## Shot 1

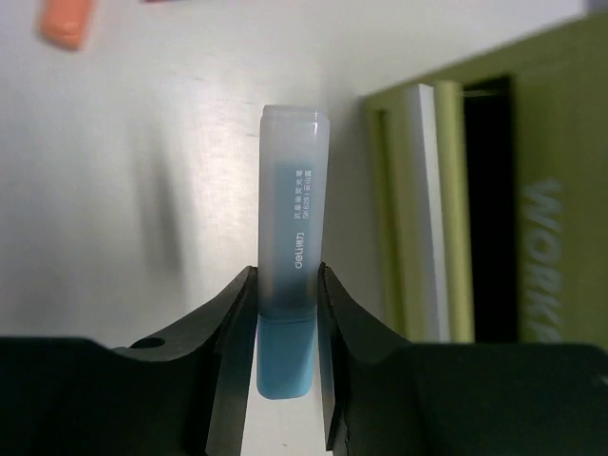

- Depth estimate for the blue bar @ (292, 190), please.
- approx. 5.1 inches
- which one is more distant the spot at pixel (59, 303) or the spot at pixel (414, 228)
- the spot at pixel (59, 303)
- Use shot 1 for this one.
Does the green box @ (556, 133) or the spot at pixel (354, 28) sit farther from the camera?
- the spot at pixel (354, 28)
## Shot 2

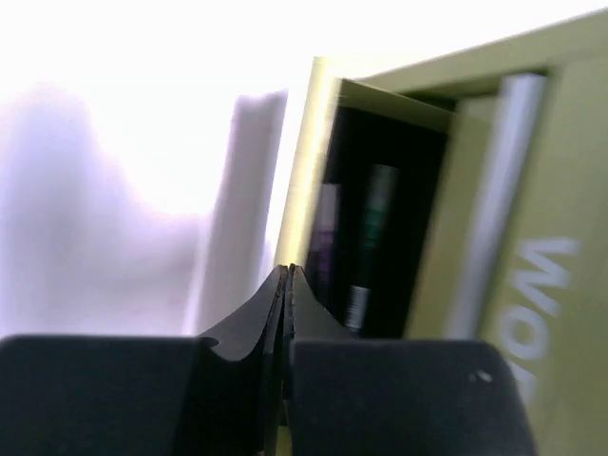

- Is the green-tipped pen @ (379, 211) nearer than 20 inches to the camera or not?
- yes
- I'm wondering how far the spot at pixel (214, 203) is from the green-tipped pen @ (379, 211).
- approx. 4.2 inches
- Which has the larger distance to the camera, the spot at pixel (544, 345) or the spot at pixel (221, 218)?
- the spot at pixel (221, 218)
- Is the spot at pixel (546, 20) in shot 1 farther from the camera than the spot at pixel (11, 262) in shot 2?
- yes
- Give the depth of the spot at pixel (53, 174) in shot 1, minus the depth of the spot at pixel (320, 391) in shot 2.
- 8.2 inches
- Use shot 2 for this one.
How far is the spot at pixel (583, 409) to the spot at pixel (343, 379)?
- approx. 4.5 inches
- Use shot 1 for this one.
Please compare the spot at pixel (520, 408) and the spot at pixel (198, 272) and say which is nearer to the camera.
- the spot at pixel (520, 408)
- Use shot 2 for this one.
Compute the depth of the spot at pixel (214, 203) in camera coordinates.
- approx. 9.3 inches
